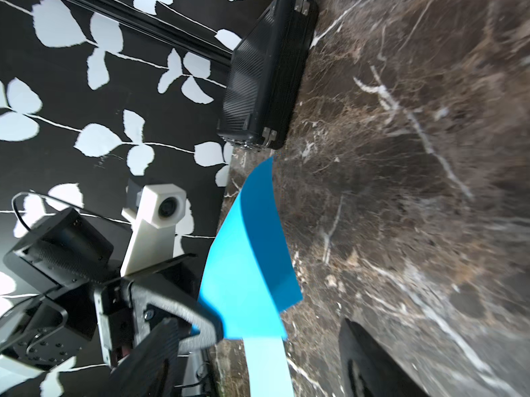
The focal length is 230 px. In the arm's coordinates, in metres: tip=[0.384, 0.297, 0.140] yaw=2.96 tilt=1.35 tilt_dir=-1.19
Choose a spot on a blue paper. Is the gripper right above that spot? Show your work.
Blue paper: at (250, 287)
Where the gripper would land: (445, 334)
Error right in the picture ≈ -0.025 m
Error up in the picture ≈ 0.021 m
Picture right, in the arm's axes = (cos(yaw), sin(yaw)) = (cos(2.96), sin(2.96)) = (-0.984, 0.181)
Picture up, in the arm's axes = (-sin(yaw), cos(yaw)) = (-0.181, -0.984)
Move = error right × picture right + error up × picture up = -0.025 × (-0.984, 0.181) + 0.021 × (-0.181, -0.984) = (0.021, -0.025) m
New position = tip + move = (0.384, 0.297) + (0.021, -0.025) = (0.405, 0.272) m
Distance to move = √(0.021² + (-0.025)²) = 0.033 m
Lined up (within 0.02 m)? 0.033 ≥ 0.02, so no
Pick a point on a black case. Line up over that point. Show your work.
Black case: at (270, 55)
Where the gripper would land: (445, 334)
Error right in the picture ≈ -0.067 m
Error up in the picture ≈ 0.334 m
Picture right, in the arm's axes = (cos(yaw), sin(yaw)) = (cos(2.96), sin(2.96)) = (-0.984, 0.181)
Picture up, in the arm's axes = (-sin(yaw), cos(yaw)) = (-0.181, -0.984)
Move = error right × picture right + error up × picture up = -0.067 × (-0.984, 0.181) + 0.334 × (-0.181, -0.984) = (0.005, -0.341) m
New position = tip + move = (0.384, 0.297) + (0.005, -0.341) = (0.389, -0.044) m
Distance to move = √(0.005² + (-0.341)²) = 0.341 m
Already lined up (within 0.02 m)? 0.341 ≥ 0.02, so no
